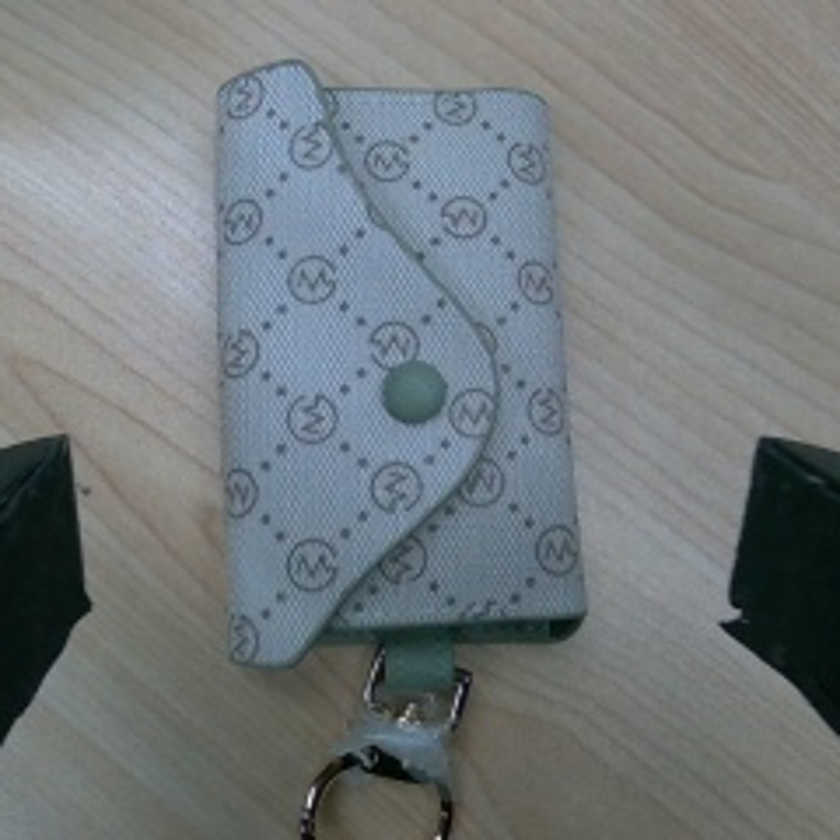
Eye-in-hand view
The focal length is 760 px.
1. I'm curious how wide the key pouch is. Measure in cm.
6.1
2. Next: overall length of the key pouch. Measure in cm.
10.0
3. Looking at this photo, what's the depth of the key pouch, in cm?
12.7
